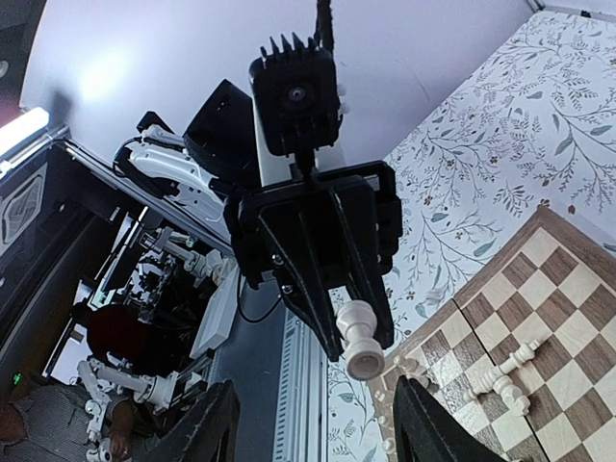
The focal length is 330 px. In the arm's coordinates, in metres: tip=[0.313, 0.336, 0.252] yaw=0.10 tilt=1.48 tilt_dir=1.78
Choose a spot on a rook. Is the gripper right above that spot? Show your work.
Rook: pixel (356, 337)
Going straight down, the gripper lands at: (530, 450)
Gap right in the picture ≈ 0.012 m, after correcting for the viewing angle (in raw pixels, the point is left of the landing spot)
Gap up in the picture ≈ 0.021 m
Picture right, in the arm's axes = (cos(yaw), sin(yaw)) = (cos(0.10), sin(0.10)) = (0.995, 0.100)
Picture up, in the arm's axes = (-sin(yaw), cos(yaw)) = (-0.100, 0.995)
Move = gap right × picture right + gap up × picture up = 0.012 × (0.995, 0.100) + 0.021 × (-0.100, 0.995) = (0.010, 0.022) m
Goal = tip + move = (0.313, 0.336) + (0.010, 0.022) = (0.323, 0.358) m
Distance to move = √(0.010² + 0.022²) = 0.024 m
Lined up (within 0.02 m)? 0.024 ≥ 0.02, so no
